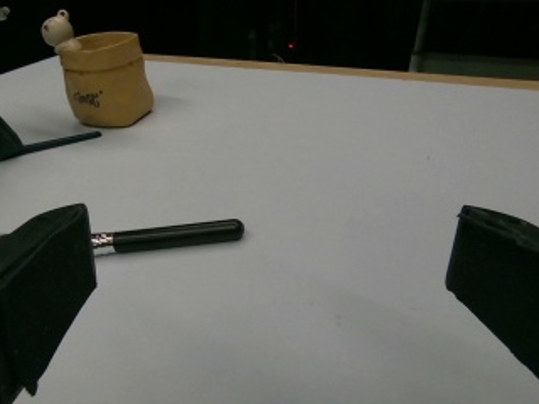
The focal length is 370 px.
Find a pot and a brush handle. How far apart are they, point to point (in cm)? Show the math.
Pot: at (108, 79), depth ≈ 33.6 cm
Brush handle: at (170, 236), depth ≈ 20.5 cm
Difference across the image ≈ 15.5 cm
Depth difference = 33.6 - 20.5 = 13.1 cm
Total distance = √(difference across the image² + depth difference²) = √(15.5² + 13.1²) = 20.3 cm
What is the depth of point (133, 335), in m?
0.166
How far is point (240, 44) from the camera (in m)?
1.626
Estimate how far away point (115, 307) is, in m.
0.181
